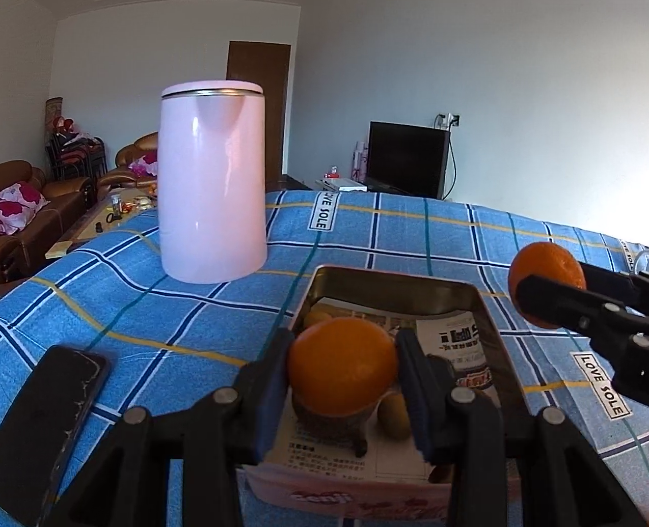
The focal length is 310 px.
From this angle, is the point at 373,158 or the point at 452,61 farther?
the point at 373,158

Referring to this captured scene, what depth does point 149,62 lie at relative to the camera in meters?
2.874

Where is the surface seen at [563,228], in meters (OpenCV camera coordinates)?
(0.433, -0.062, 0.444)

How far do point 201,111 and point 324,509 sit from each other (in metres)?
0.321

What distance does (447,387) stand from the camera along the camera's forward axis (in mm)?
81

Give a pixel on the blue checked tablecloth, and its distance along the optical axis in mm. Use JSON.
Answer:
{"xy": [404, 234], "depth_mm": 439}

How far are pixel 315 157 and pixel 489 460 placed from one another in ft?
12.110

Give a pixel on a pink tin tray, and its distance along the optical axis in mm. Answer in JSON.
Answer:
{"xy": [394, 288], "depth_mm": 282}

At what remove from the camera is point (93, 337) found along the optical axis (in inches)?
8.62

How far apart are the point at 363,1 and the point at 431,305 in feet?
10.133

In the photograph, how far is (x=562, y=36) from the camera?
81.4 cm

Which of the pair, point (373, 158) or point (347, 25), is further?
point (347, 25)

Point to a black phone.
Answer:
[41,423]

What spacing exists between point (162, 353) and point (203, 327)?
45 millimetres

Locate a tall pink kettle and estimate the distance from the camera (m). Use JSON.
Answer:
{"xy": [211, 178], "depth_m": 0.292}

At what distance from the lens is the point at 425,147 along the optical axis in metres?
1.641

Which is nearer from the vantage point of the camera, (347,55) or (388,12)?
(388,12)

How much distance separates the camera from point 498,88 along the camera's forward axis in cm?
126.0

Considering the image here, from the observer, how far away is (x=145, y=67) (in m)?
2.890

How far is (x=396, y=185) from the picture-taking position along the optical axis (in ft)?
6.412

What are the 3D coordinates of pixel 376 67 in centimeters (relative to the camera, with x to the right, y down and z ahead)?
(40.8, -161.5, 217.5)
